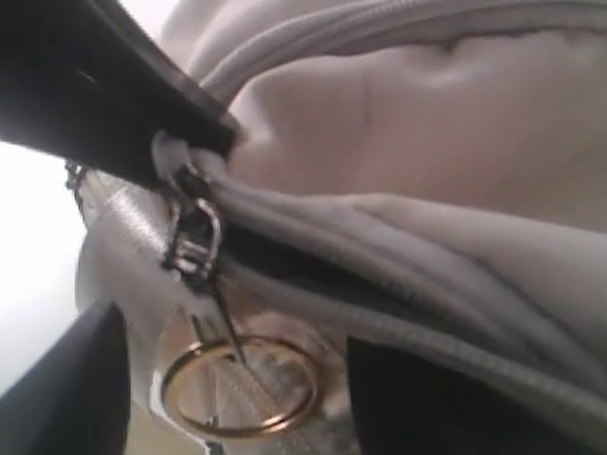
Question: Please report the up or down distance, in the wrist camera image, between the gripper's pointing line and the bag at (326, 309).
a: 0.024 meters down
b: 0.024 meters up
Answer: b: 0.024 meters up

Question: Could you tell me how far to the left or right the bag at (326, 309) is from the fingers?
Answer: 0.012 meters right

